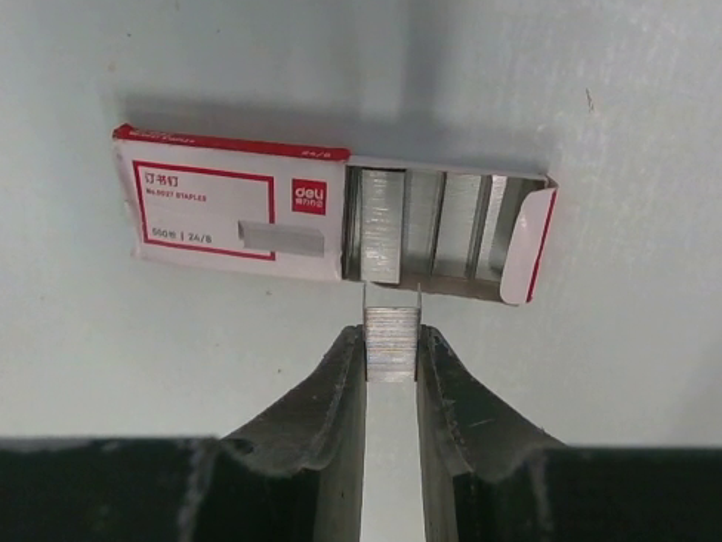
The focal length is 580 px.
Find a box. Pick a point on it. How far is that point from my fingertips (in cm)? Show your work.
Where the fingertips would meet: pixel (392, 340), depth ≈ 14.9 cm
Box: pixel (312, 212), depth ≈ 16.6 cm
Ahead = object depth − fingertip depth = 16.6 − 14.9 = 1.7 cm
Right of the fingertips ≈ -2.3 cm
Down from the fingertips ≈ -3.5 cm
Straight-line distance = √(ahead² + right² + down²) = √(1.7² + (-2.3)² + (-3.5)²) = 4.5 cm
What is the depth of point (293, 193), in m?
0.164
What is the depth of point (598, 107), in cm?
15.4
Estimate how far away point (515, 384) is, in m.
0.202
